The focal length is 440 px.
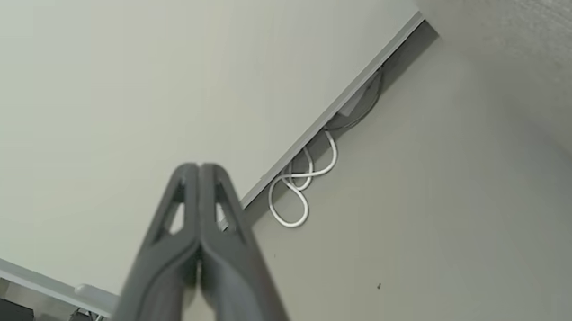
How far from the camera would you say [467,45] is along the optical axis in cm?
37.4

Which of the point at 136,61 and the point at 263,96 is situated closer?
the point at 136,61

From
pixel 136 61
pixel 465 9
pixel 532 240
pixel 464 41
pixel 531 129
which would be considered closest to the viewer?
pixel 465 9

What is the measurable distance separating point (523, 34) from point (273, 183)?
2.381 feet

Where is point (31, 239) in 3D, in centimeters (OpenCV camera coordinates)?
(-52.5, 16.6, 83.3)

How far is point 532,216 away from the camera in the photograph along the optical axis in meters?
0.562

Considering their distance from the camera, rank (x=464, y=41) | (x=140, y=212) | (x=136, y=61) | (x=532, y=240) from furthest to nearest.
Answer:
(x=140, y=212)
(x=136, y=61)
(x=532, y=240)
(x=464, y=41)

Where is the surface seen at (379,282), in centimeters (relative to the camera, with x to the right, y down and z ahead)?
(13.0, 17.7, 67.1)

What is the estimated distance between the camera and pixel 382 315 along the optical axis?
64.3cm

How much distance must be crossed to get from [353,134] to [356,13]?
0.747 ft

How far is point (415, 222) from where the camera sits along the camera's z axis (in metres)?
0.675

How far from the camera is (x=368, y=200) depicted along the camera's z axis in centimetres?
76.3

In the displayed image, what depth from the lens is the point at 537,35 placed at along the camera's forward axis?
26.8 centimetres

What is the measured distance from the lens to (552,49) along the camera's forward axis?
258 mm

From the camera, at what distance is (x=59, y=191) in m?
0.787

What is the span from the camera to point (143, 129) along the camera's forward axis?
756 mm

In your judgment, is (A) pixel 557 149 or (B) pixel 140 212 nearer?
(A) pixel 557 149

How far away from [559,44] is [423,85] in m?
0.554

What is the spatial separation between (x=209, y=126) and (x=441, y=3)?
19.43 inches

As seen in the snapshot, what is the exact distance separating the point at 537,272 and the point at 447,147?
225 millimetres

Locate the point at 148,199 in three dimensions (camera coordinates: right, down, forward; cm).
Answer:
(-27.3, 7.8, 84.2)

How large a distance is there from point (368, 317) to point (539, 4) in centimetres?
50.2
